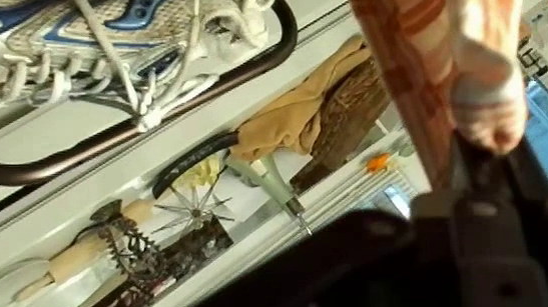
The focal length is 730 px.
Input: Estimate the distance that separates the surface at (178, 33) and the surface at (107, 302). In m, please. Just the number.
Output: 1.7
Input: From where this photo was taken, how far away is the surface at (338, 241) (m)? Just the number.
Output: 0.1
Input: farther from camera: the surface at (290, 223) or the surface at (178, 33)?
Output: surface at (290, 223)
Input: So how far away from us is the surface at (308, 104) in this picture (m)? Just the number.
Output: 2.0
